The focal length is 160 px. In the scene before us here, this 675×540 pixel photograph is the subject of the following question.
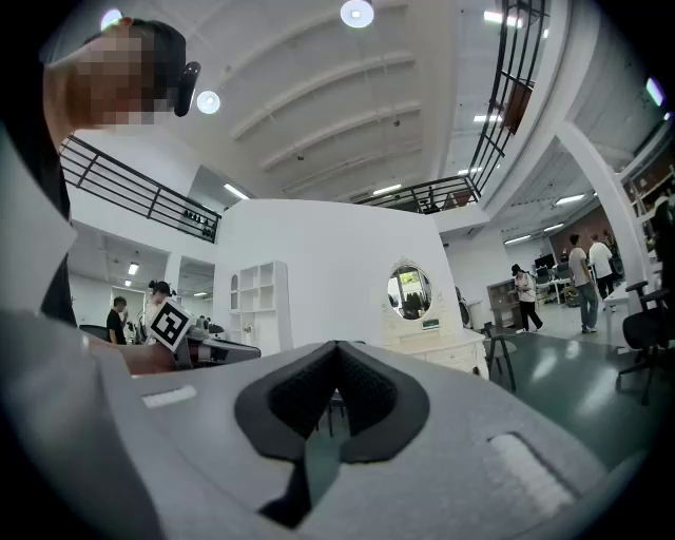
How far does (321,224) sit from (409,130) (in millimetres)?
4717

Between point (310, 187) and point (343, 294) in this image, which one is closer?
point (343, 294)

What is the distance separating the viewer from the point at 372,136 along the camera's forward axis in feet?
13.37

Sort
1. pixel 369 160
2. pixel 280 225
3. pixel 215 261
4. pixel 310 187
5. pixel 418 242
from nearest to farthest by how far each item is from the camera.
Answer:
1. pixel 418 242
2. pixel 280 225
3. pixel 215 261
4. pixel 369 160
5. pixel 310 187

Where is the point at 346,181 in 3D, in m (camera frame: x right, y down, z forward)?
(0.369, -3.162, 5.594)

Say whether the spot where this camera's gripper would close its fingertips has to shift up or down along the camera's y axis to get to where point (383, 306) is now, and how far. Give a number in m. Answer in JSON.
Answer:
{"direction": "down", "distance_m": 0.374}

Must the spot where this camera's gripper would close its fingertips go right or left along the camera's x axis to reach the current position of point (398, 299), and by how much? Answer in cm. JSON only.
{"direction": "right", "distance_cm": 64.4}

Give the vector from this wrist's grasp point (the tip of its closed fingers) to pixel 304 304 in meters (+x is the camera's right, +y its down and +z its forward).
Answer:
(-0.404, 0.437, 1.860)

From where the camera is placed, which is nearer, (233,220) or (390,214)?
(390,214)

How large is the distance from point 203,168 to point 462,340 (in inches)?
227.38

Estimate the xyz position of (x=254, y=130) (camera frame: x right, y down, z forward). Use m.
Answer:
(-2.381, -3.943, 3.495)

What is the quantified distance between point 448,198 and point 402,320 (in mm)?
3252

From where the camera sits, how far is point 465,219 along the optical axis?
106.45 inches

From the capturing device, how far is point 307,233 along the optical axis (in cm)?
218.5

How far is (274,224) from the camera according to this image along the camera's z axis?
246.3cm

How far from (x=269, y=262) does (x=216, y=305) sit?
172.6 cm

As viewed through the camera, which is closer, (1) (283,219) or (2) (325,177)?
(1) (283,219)

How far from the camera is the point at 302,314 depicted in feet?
6.38

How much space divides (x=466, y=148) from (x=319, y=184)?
16.172ft

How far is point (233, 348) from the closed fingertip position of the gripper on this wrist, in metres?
0.22

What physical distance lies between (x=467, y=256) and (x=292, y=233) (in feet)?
14.07

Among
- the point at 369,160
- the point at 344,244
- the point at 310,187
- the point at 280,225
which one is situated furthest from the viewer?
the point at 310,187

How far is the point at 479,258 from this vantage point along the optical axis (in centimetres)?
338.2

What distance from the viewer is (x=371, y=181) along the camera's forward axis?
18.722 feet

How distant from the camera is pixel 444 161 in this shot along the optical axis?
3707 mm

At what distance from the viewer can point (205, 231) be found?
2946mm

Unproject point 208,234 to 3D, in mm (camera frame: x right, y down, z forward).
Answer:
(-2921, -708, 3023)
